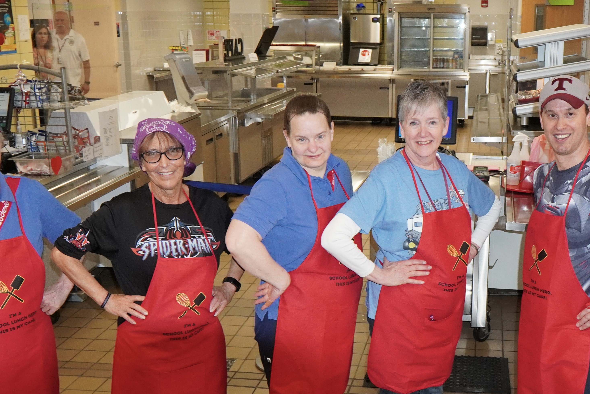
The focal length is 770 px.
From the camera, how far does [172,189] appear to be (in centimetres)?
250

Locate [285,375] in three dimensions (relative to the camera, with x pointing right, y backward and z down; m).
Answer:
(-0.03, -2.58, 0.60)

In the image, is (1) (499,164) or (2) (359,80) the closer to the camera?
(1) (499,164)

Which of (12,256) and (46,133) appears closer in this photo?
(12,256)

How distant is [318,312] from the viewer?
256 centimetres

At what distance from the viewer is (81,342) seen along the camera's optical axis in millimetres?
4585

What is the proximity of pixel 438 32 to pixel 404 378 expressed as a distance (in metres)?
9.80

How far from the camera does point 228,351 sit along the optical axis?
4.33m

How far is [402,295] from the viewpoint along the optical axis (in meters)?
2.55

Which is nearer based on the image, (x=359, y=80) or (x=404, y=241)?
(x=404, y=241)

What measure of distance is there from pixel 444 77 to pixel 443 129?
9.32m

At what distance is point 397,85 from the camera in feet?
39.2

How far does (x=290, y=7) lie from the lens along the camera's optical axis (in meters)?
15.4

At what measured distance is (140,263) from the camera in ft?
8.08

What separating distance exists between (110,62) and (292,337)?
6.80m

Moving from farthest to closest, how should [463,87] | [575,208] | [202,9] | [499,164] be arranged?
[202,9] > [463,87] > [499,164] > [575,208]

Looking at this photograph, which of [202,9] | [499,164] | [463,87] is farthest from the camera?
[202,9]

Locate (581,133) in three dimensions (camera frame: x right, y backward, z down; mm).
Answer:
(906, -2366, -204)

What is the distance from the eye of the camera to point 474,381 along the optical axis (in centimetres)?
384

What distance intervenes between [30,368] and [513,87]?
353 centimetres

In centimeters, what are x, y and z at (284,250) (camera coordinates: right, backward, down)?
(-3, -253, 17)

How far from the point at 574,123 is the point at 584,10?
1001cm

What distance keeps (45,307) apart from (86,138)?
2916mm
